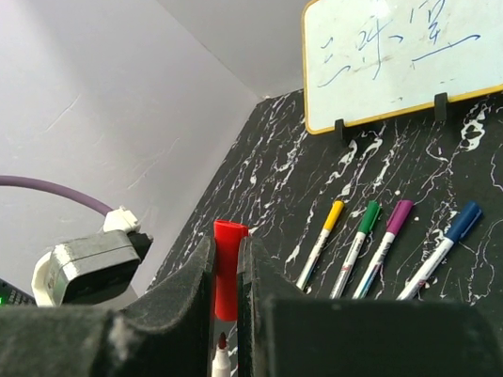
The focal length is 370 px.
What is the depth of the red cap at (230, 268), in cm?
14.6
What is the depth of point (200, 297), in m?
0.085
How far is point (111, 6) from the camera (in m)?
0.748
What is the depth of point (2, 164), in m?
0.664
